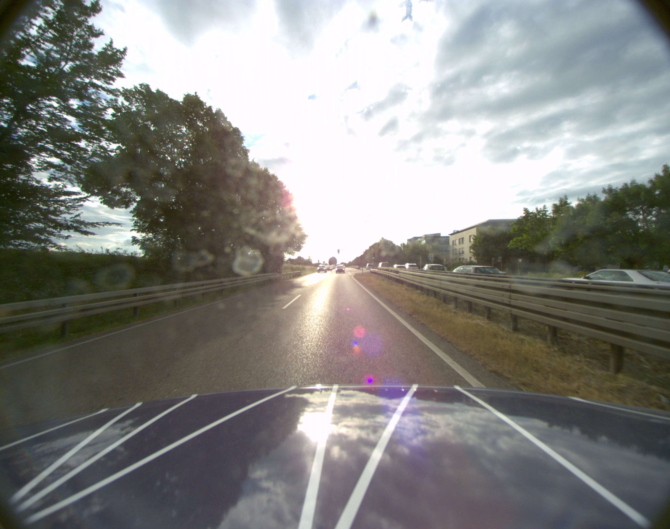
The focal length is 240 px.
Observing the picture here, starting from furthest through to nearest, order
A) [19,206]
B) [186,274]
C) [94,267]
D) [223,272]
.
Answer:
[223,272]
[186,274]
[94,267]
[19,206]

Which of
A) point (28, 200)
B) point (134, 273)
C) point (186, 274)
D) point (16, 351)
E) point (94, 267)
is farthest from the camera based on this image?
point (186, 274)

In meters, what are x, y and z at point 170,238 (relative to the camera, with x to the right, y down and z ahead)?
(-9.73, -1.69, 13.81)

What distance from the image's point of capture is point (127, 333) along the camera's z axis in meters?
6.34

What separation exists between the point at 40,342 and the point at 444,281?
11920 millimetres

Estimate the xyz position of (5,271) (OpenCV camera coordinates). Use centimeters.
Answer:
(-1107, 15, 786)

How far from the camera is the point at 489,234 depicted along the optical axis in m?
64.2

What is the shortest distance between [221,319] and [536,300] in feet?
26.6

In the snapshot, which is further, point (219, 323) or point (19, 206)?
point (19, 206)

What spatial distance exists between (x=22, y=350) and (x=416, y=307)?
35.2 ft

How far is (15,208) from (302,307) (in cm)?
1040

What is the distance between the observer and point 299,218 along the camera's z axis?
3075 cm

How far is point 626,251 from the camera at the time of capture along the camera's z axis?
23.2 meters

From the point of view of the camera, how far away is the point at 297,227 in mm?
31257

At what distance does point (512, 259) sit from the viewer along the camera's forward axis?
7026 cm

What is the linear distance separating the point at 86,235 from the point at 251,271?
17015 mm

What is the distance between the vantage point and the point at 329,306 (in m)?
9.42

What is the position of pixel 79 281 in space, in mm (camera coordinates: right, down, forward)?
(-10414, 593, 9553)

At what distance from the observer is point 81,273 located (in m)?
10.5

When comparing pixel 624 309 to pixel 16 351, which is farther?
pixel 16 351

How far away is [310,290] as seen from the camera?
1524 cm

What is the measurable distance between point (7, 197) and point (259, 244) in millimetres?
17402
